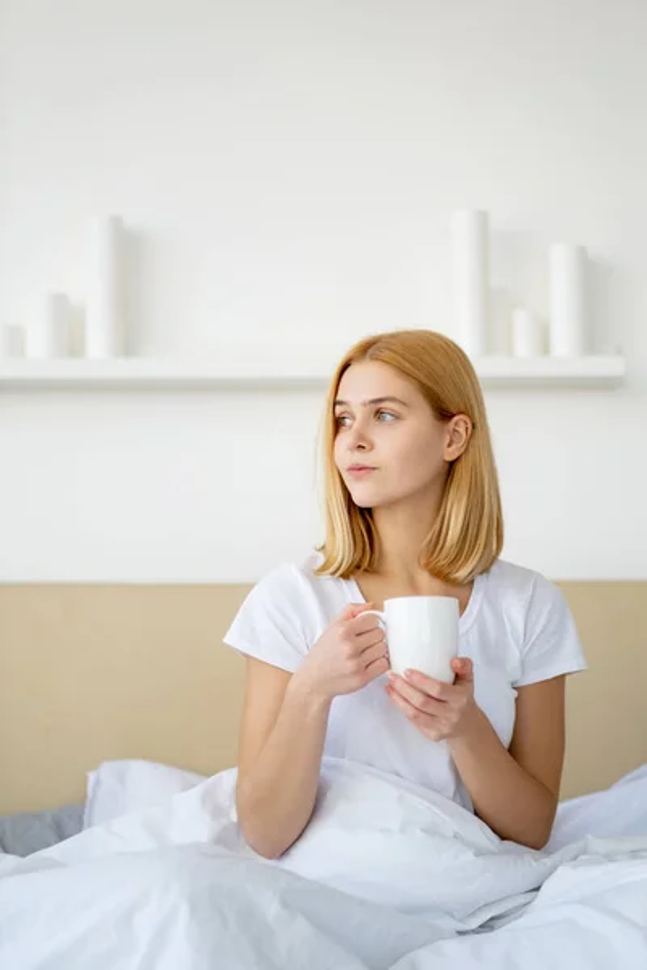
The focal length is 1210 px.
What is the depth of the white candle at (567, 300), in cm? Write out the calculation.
Opposite edges: (566, 243), (567, 358)
Real size ≈ 20.3 cm
Apparent size = √((567 − 566)² + (358 − 243)²) = 115 px
Depth = focal length × real size ÷ apparent size = 1210 × 20.3 ÷ 115 = 213.6 cm
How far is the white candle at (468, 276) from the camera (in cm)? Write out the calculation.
Opposite edges: (470, 209), (472, 360)
Real size ≈ 26.5 cm
Apparent size = √((472 − 470)² + (360 − 209)²) = 151 px
Depth = focal length × real size ÷ apparent size = 1210 × 26.5 ÷ 151 = 212.4 cm
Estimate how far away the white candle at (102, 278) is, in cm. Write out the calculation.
Opposite edges: (105, 216), (105, 358)
Real size ≈ 25.0 cm
Apparent size = 358 − 216 = 142 px
Depth = focal length × real size ÷ apparent size = 1210 × 25.0 ÷ 142 = 213.0 cm
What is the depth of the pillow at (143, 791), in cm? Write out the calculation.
Opposite edges: (83, 816), (205, 778)
Real size ≈ 20.1 cm
Apparent size = √((205 − 83)² + (816 − 778)²) = 128 px
Depth = focal length × real size ÷ apparent size = 1210 × 20.1 ÷ 128 = 190.0 cm
